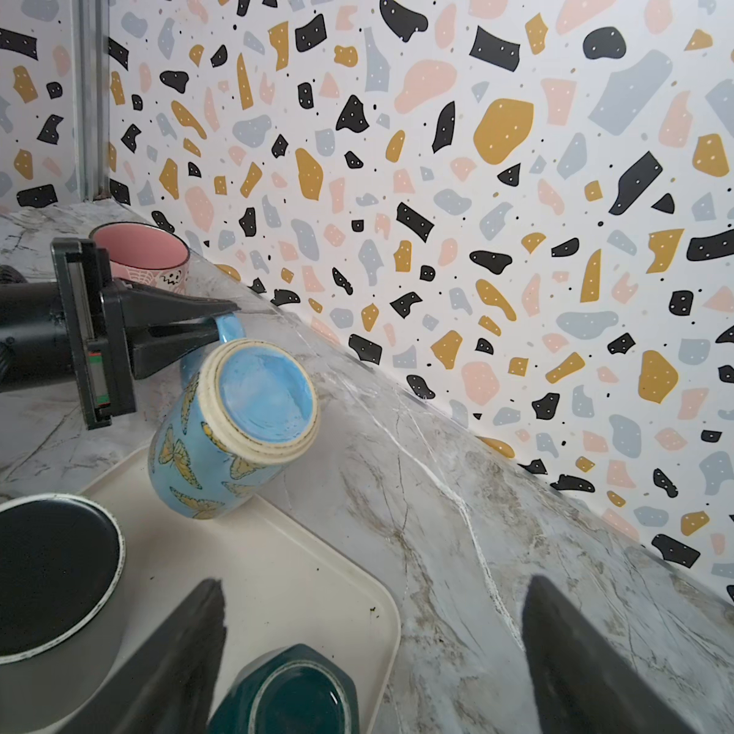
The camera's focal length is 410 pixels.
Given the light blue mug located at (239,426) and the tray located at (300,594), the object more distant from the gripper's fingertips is the tray.
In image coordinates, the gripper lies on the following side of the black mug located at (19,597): right.
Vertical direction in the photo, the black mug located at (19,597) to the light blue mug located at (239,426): up.
